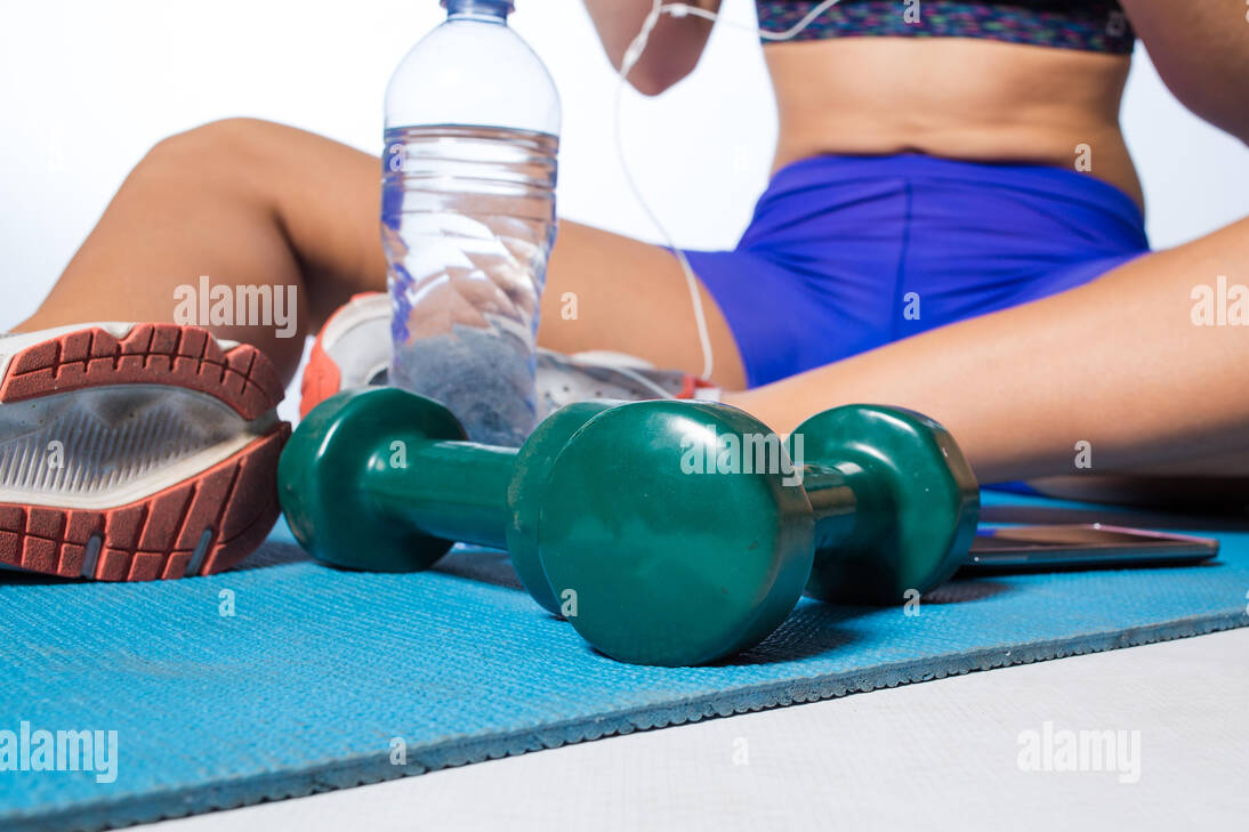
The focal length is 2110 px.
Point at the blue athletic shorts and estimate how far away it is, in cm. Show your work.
Position in the image: (904, 251)
Edges: (708, 288), (1136, 207)
Size in pixels = sqrt((1136 - 708)^2 + (288 - 207)^2) = 436 px
True size: about 29.8 cm
Depth = focal length * true size / size in pixels = 2110 * 29.8 / 436 = 144.2 cm
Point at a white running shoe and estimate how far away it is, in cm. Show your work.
Position in the image: (554, 371)
Edges: (311, 349), (714, 388)
Size in pixels = sqrt((714 - 311)^2 + (388 - 349)^2) = 405 px
True size: about 23.6 cm
Depth = focal length * true size / size in pixels = 2110 * 23.6 / 405 = 123.0 cm
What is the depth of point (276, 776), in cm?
78.2
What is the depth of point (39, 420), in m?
0.997
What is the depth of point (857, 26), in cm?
149.2
